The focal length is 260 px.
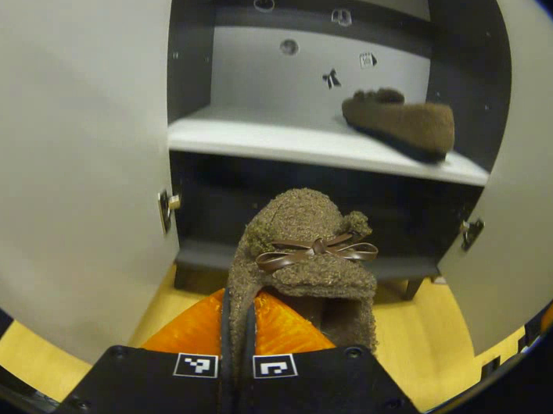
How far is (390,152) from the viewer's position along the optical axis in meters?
0.316

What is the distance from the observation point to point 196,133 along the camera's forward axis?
294 millimetres

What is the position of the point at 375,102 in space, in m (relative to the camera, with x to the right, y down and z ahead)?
(0.167, -0.187, 0.354)

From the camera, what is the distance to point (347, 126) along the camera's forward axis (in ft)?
1.421

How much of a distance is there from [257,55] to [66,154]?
0.469 metres

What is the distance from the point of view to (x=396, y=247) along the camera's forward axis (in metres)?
0.450

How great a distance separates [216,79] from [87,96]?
409 mm

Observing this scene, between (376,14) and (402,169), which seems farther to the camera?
(376,14)

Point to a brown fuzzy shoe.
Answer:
[306, 256]

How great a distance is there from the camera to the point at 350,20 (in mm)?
388

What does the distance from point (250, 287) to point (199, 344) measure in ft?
0.166

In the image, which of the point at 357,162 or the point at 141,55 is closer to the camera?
the point at 141,55

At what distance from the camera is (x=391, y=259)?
425 mm

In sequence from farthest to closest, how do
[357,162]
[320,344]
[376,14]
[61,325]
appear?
[376,14], [357,162], [61,325], [320,344]

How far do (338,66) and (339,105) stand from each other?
102 millimetres

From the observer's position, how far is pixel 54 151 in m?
0.104

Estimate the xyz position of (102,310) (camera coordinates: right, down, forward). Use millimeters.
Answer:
(-158, 118, 176)

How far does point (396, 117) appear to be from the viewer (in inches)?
12.23
